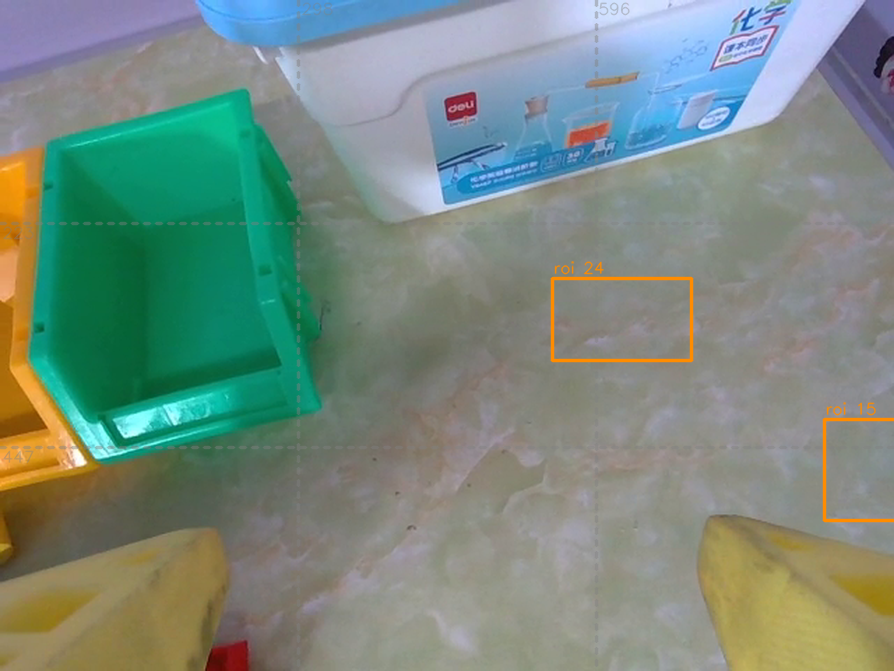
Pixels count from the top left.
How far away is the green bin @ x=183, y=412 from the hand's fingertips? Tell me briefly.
Distance from the claw tips to the green bin @ x=183, y=412 is estimated at 229 mm.

